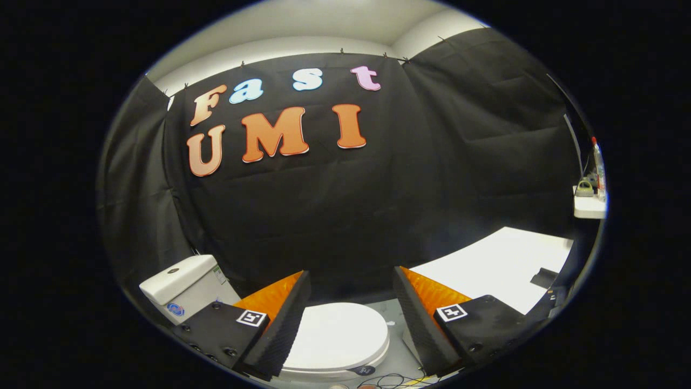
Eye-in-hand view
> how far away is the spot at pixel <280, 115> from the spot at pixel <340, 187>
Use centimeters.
Roughly 67.7 centimeters in a straight line.
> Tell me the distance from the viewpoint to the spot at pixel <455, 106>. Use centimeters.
It's 101.4 centimeters away.
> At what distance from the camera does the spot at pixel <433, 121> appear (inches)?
Its depth is about 46.8 inches.
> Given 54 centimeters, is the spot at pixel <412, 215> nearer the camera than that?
nope
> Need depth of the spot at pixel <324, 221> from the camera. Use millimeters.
It's roughly 1027 millimeters from the lens.
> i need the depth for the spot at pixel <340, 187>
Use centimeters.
About 103.0 centimeters from the camera.
